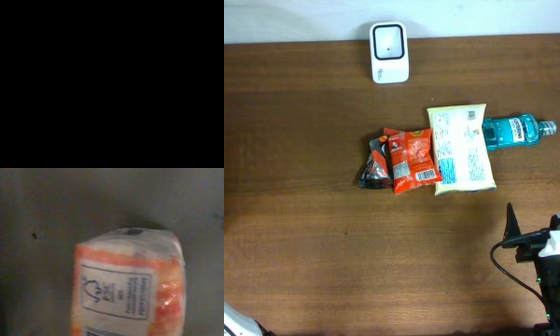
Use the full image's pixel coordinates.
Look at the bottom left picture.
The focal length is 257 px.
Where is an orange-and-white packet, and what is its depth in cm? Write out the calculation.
Pixel: (125, 312)
Edge pixels: (70, 319), (183, 325)
Span in pixels = √((183 - 70)² + (325 - 319)²) = 113 px
Physical span ≈ 3.3 cm
Depth = focal length × physical span / span in pixels = 257 × 3.3 / 113 = 7.5 cm
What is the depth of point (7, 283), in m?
0.12
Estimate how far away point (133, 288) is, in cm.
6.7
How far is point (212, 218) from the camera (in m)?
0.09
